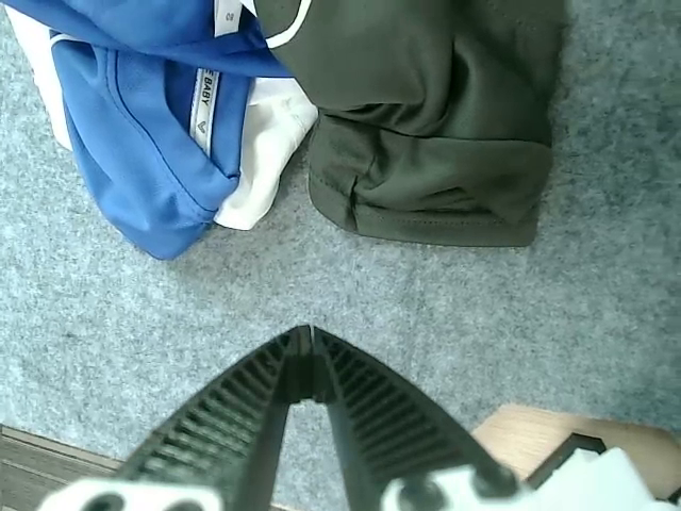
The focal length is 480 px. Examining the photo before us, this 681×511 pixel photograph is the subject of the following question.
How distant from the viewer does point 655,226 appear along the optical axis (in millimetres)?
212

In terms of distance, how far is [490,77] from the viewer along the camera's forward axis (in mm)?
183

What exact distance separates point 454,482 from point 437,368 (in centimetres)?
17.5

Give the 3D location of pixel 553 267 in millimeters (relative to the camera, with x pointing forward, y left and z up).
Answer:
(225, -101, -5)

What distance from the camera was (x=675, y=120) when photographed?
206mm

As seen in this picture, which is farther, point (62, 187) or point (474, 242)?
point (62, 187)

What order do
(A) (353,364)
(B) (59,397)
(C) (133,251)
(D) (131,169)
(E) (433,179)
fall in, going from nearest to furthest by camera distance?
1. (A) (353,364)
2. (E) (433,179)
3. (D) (131,169)
4. (C) (133,251)
5. (B) (59,397)

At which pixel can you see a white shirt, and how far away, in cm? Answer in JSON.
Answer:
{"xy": [267, 150], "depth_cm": 23.4}

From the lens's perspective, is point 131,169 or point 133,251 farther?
point 133,251

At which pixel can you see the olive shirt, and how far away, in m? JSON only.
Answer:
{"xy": [436, 117], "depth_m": 0.204}

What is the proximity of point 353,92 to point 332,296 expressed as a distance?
0.354 ft

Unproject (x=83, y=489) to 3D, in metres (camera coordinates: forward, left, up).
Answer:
(0.072, 0.038, -0.035)

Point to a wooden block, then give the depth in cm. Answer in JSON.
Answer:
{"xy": [532, 435], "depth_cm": 24.2}

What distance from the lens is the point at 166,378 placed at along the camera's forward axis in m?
0.29

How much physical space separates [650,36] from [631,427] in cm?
17.5

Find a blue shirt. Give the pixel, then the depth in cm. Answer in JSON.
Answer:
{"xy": [139, 138], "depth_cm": 22.2}

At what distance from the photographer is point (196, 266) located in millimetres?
277

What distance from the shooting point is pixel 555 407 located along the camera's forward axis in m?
0.23

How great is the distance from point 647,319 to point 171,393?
257 millimetres

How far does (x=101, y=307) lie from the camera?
0.978 feet

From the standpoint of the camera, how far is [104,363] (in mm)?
302
